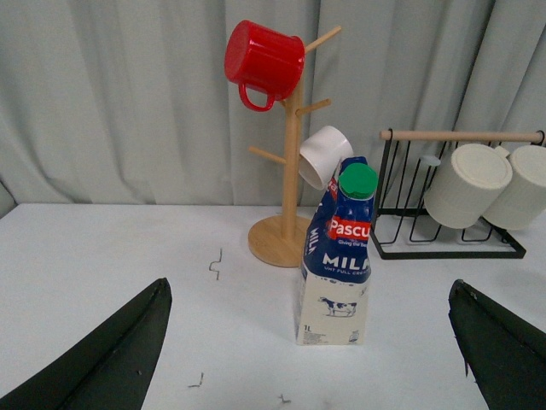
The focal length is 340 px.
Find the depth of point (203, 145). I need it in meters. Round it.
0.55
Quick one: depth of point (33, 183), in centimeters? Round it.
60
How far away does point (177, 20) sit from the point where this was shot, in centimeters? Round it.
45
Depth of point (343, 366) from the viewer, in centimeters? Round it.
36
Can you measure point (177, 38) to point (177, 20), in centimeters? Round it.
2
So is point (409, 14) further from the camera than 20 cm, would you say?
yep
